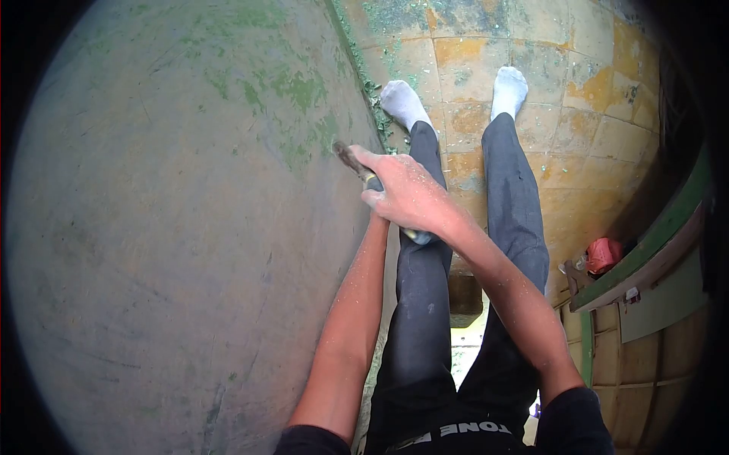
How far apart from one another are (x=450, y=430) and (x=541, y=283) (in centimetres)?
32.1

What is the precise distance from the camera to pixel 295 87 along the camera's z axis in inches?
9.35

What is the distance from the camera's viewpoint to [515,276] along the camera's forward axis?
0.700 ft

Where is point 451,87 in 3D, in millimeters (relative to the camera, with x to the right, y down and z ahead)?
(239, -408, 496)

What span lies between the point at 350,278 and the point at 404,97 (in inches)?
19.38

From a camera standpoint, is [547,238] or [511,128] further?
[547,238]

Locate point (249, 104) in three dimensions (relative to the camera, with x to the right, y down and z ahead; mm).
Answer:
(-103, -123, 169)

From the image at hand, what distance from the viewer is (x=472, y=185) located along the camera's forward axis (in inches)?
32.40

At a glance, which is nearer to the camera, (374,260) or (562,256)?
(374,260)

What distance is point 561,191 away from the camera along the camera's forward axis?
0.71m

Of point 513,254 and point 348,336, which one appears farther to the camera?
point 513,254

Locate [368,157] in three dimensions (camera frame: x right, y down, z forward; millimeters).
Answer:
(7, -98, 267)

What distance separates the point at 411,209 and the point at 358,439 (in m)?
0.51

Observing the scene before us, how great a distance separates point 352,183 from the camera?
41.2cm

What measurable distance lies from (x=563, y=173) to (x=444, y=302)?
0.76m

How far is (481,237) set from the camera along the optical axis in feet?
0.71

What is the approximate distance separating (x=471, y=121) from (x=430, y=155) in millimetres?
221

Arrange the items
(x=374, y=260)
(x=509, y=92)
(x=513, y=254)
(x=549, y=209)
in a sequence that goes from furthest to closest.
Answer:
(x=549, y=209) > (x=509, y=92) > (x=513, y=254) > (x=374, y=260)

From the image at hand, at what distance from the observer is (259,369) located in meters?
0.17

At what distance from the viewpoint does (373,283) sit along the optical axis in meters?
0.31

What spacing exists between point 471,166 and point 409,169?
635 mm

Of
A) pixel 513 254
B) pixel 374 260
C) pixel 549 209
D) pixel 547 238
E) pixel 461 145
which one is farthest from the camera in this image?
pixel 547 238

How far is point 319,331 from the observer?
27.7 centimetres
